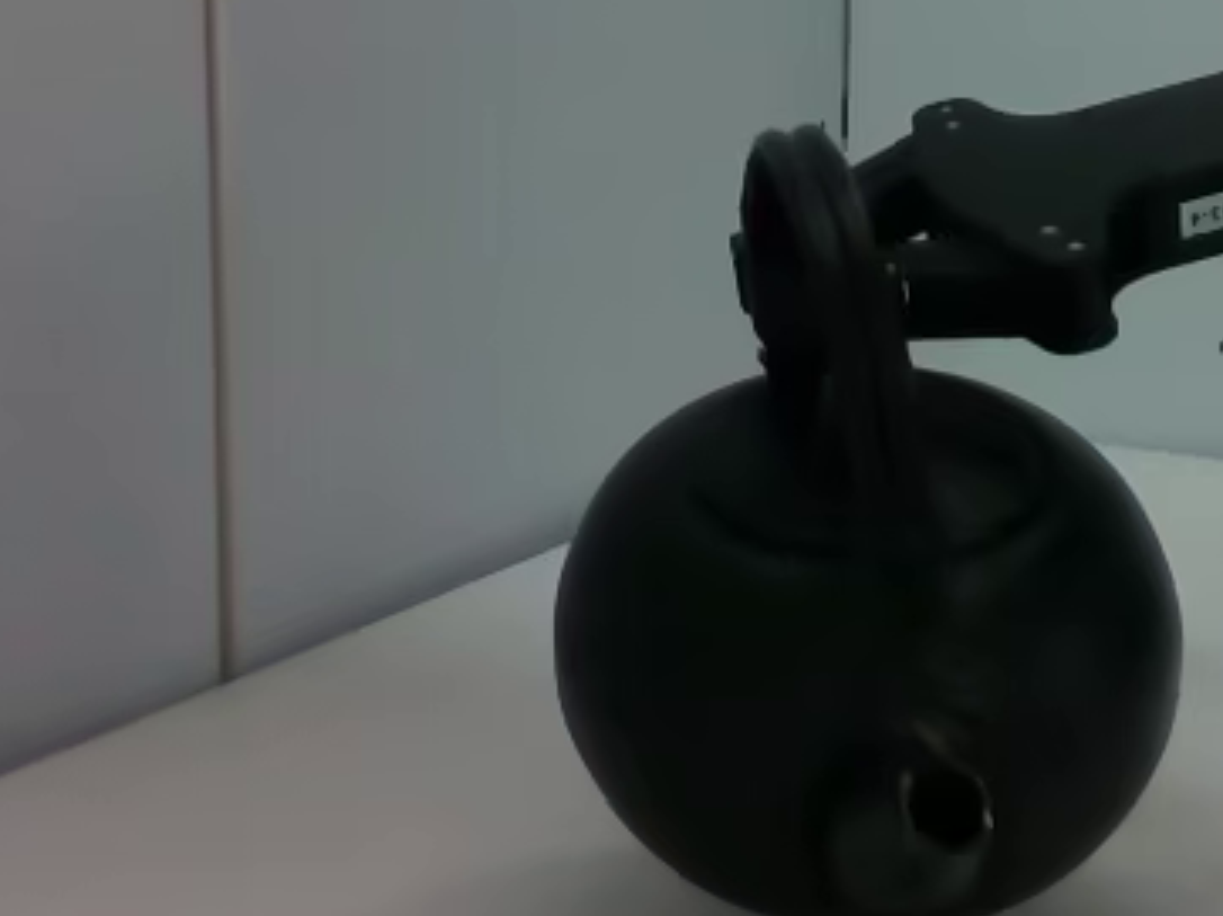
depth of the teapot at pixel (863,643) 37.5 centimetres from the camera.
How much length does the handle at pixel (856,407) have? close to 8.1 centimetres
